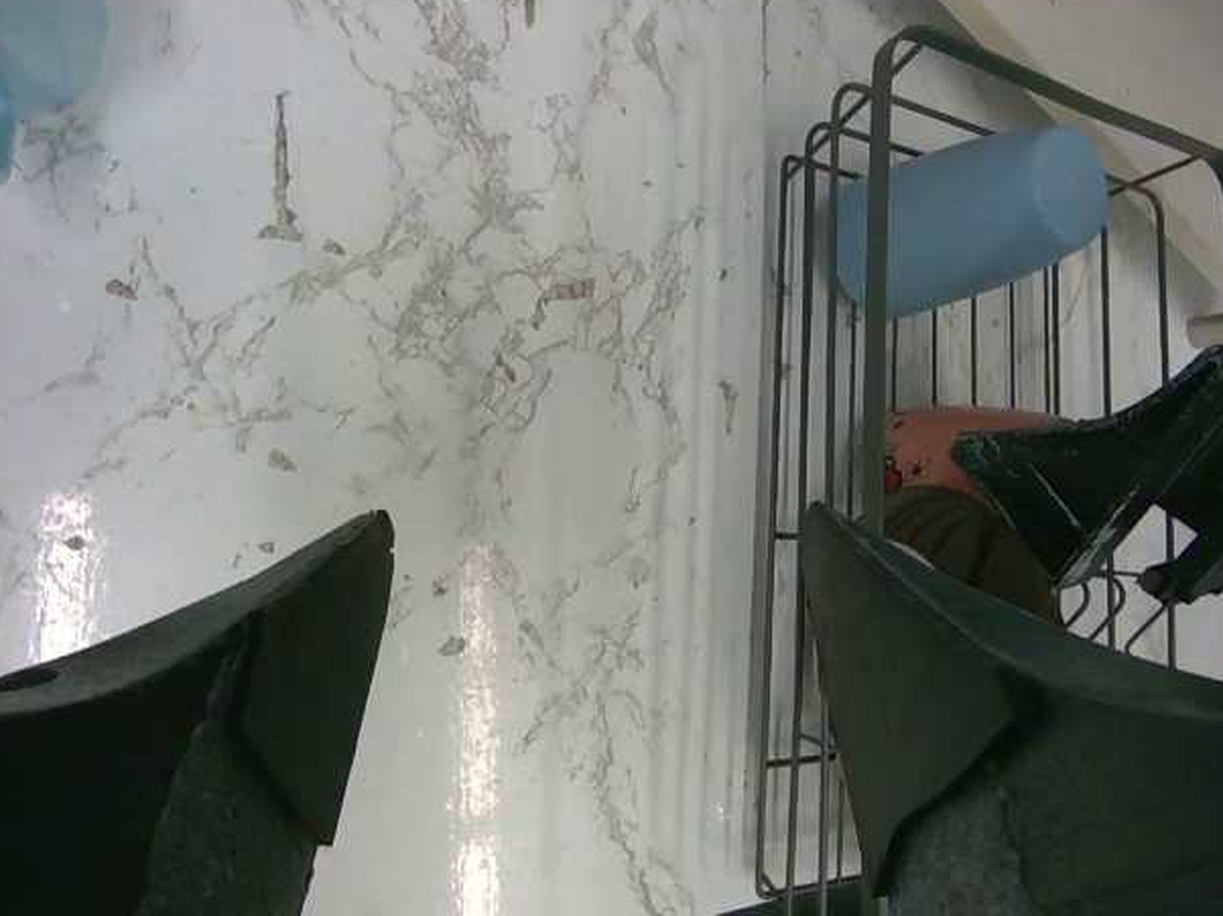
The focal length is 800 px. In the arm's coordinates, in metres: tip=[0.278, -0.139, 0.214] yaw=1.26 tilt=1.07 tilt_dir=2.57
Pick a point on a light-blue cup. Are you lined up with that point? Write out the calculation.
Light-blue cup: at (21, 13)
Where the gripper would land if lowered vertically: (391, 535)
Gap right in the picture ≈ -0.120 m
Gap up in the picture ≈ 0.138 m
Picture right, in the arm's axes = (cos(yaw), sin(yaw)) = (cos(1.26), sin(1.26)) = (0.306, 0.952)
Picture up, in the arm's axes = (-sin(yaw), cos(yaw)) = (-0.952, 0.306)
Move = gap right · picture right + gap up · picture up = -0.120 · (0.306, 0.952) + 0.138 · (-0.952, 0.306) = (-0.168, -0.072) m
Target = tip + move = (0.278, -0.139) + (-0.168, -0.072) = (0.110, -0.211) m
Length of the move = √((-0.168)² + (-0.072)²) = 0.183 m
Lined up (within 0.02 m)? 0.183 ≥ 0.02, so no
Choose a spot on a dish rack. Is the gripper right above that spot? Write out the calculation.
Dish rack: at (1020, 346)
Where the gripper would land if lowered vertically: (391, 535)
Gap right in the picture ≈ 0.386 m
Gap up in the picture ≈ 0.117 m
Picture right, in the arm's axes = (cos(yaw), sin(yaw)) = (cos(1.26), sin(1.26)) = (0.306, 0.952)
Picture up, in the arm's axes = (-sin(yaw), cos(yaw)) = (-0.952, 0.306)
Move = gap right · picture right + gap up · picture up = 0.386 · (0.306, 0.952) + 0.117 · (-0.952, 0.306) = (0.007, 0.403) m
Target = tip + move = (0.278, -0.139) + (0.007, 0.403) = (0.285, 0.264) m
Length of the move = √(0.007² + 0.403²) = 0.403 m
Lined up (within 0.02 m)? 0.403 ≥ 0.02, so no
